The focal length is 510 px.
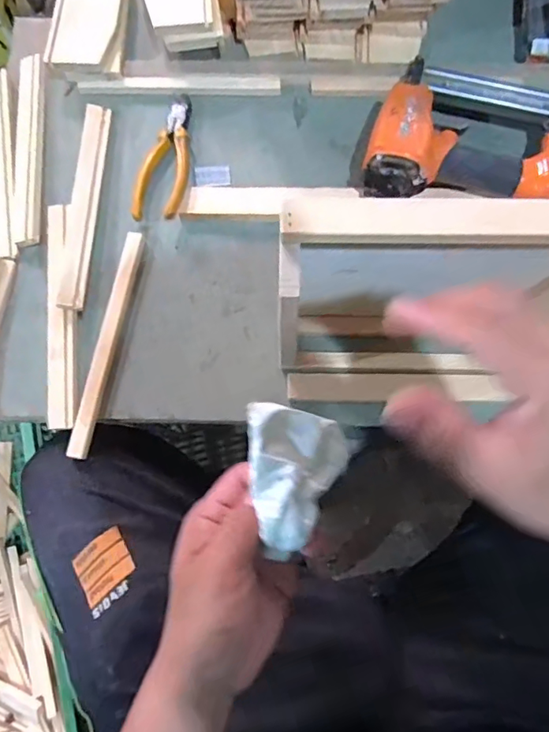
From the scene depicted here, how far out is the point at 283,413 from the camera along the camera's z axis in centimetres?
28.8

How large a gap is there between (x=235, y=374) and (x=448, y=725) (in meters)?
0.333

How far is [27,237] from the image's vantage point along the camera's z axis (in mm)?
523

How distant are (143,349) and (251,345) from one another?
0.106 metres

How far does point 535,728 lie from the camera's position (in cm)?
38.4

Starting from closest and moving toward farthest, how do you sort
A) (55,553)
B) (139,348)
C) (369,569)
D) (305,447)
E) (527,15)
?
(305,447) → (55,553) → (139,348) → (527,15) → (369,569)

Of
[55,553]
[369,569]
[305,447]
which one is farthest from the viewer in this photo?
[369,569]

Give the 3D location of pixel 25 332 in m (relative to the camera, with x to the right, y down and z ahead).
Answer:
(-0.251, -0.034, 0.517)

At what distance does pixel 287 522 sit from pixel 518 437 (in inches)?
5.11

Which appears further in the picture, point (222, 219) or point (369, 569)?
point (369, 569)

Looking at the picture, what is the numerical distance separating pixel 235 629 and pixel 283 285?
200 millimetres

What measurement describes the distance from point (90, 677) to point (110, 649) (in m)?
0.031

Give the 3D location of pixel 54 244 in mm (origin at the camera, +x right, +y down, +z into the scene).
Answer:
(-221, -123, 515)

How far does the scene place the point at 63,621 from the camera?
1.447 feet

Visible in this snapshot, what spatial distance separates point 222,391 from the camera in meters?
0.500

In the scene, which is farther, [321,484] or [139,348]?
[139,348]

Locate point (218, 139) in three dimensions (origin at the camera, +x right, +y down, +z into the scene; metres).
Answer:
(-0.060, -0.246, 0.557)

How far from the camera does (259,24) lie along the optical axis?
21.84 inches

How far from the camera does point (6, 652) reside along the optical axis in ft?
2.704

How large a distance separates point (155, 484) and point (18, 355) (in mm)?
189

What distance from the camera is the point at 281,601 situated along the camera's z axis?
34.3 cm

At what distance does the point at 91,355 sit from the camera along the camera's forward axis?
1.641 ft

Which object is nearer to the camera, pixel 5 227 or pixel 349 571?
pixel 5 227
